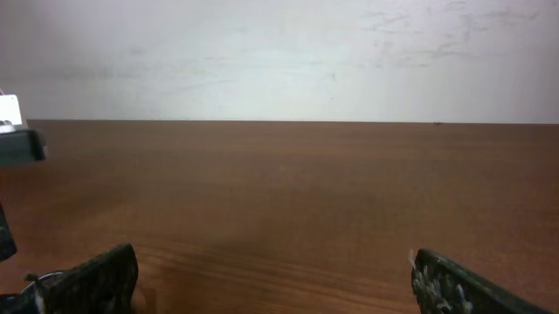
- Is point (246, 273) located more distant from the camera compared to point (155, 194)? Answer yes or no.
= No.
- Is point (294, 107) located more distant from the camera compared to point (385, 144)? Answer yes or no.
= Yes.
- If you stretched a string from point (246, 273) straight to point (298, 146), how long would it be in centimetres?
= 29.1
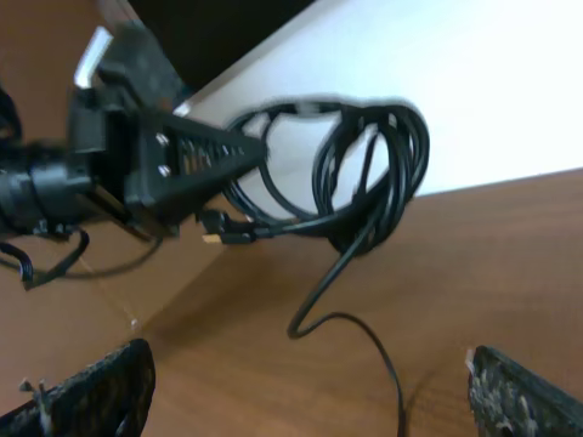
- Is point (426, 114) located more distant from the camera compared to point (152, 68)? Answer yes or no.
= Yes.
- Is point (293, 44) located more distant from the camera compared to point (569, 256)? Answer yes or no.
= Yes.
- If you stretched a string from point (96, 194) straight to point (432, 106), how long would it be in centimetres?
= 55.4
